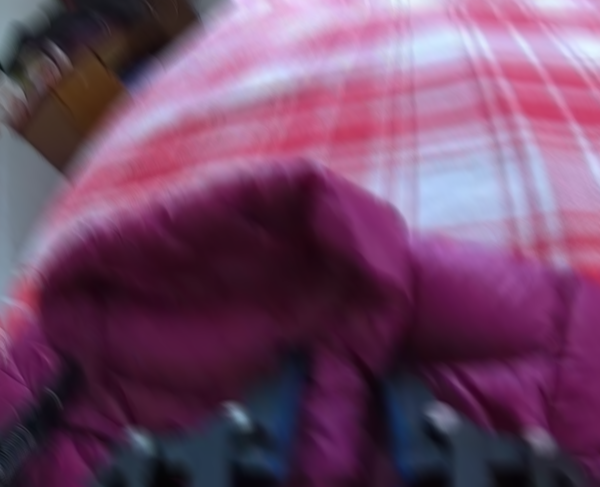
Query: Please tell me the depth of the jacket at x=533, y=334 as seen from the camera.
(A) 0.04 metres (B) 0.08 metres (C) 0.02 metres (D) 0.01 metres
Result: B
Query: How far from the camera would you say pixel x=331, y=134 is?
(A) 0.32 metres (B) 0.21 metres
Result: B
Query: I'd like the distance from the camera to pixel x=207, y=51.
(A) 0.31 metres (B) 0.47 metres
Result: B
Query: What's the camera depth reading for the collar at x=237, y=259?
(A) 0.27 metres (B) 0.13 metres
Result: B
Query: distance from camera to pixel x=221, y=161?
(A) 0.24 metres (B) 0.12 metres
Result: A
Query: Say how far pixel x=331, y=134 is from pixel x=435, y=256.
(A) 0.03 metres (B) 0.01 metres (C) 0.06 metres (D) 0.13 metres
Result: D
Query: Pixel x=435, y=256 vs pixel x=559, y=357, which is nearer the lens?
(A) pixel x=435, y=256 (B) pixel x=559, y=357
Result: B
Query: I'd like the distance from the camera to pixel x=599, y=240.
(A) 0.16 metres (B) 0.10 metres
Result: B
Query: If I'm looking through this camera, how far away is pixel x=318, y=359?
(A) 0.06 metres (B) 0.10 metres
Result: B
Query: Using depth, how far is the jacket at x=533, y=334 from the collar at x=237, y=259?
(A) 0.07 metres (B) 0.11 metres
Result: B
